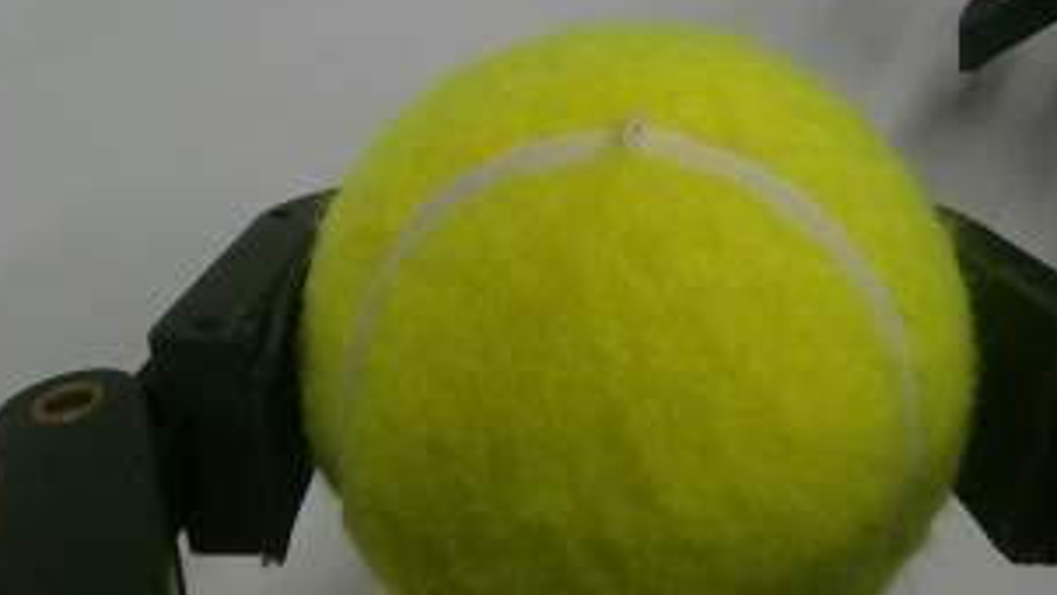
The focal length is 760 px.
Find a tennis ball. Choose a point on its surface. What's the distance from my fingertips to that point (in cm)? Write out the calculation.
Where the fingertips would meet: pixel (594, 274), depth ~ 11.2 cm
Tennis ball: pixel (642, 344), depth ~ 5.9 cm
Forward = object depth - fingertip depth = 5.9 - 11.2 = -5.3 cm
Right of the fingertips ~ -0.1 cm
Down from the fingertips ~ 0.2 cm
Straight-line distance = sqrt(forward**2 + right**2 + down**2) = sqrt((-5.3)**2 + (-0.1)**2 + 0.2**2) = 5.3 cm
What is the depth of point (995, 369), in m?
0.081
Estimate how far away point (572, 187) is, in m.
0.062
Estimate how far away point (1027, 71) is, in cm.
27.2
